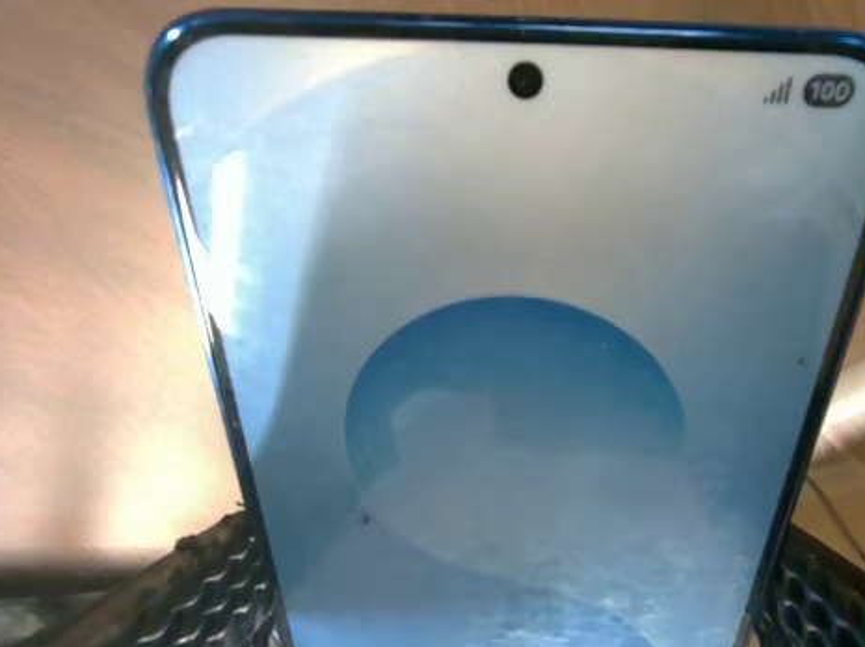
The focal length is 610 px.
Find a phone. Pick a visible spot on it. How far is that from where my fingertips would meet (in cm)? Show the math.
Where the fingertips would meet: pixel (519, 549), depth ≈ 9.5 cm
Phone: pixel (531, 220), depth ≈ 6.4 cm
Forward = object depth - fingertip depth = 6.4 - 9.5 = -3.1 cm
Right of the fingertips ≈ 0.2 cm
Down from the fingertips ≈ -4.6 cm
Total distance = √(forward² + right² + down²) = √((-3.1)² + 0.2² + (-4.6)²) = 5.6 cm
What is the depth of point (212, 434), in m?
0.280
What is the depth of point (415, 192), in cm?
6.3
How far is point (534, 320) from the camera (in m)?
0.069
